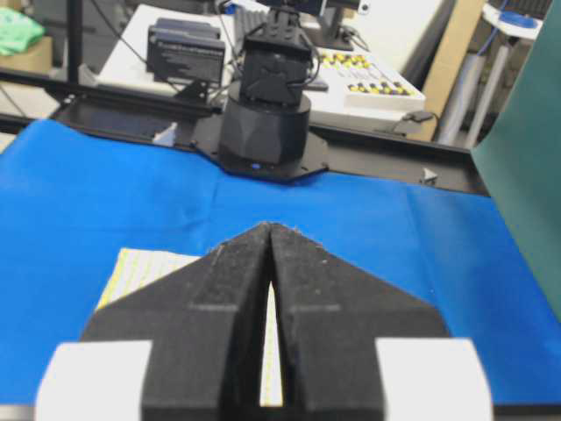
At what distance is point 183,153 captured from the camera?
761 millimetres

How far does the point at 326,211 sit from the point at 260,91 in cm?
16.1

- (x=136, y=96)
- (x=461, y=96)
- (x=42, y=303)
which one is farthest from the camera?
(x=461, y=96)

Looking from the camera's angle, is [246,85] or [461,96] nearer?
[246,85]

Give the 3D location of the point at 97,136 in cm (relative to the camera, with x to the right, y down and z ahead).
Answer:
(-24.4, -11.2, 77.5)

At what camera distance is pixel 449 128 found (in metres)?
2.356

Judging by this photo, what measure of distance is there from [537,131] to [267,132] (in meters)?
0.305

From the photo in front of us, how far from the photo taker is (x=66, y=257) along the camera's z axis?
542 millimetres

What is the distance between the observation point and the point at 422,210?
747 mm

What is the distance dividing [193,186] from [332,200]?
0.567 feet

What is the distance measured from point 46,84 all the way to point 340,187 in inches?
19.80

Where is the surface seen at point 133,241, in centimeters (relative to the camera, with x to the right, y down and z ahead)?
(-14.5, 2.3, 57.8)

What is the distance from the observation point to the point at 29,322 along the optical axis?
0.464m

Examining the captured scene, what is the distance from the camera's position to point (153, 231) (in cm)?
59.6

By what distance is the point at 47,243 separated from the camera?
1.824 ft

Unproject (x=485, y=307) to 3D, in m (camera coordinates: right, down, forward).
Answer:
(0.215, 0.092, 0.589)

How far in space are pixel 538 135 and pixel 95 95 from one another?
0.646 metres

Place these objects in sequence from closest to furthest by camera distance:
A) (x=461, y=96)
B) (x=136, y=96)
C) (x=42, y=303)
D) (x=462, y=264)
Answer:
(x=42, y=303) < (x=462, y=264) < (x=136, y=96) < (x=461, y=96)

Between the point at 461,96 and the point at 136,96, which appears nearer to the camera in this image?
the point at 136,96

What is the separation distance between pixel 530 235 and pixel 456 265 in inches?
3.41

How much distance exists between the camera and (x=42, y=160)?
69.1 cm

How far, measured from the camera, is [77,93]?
900 mm
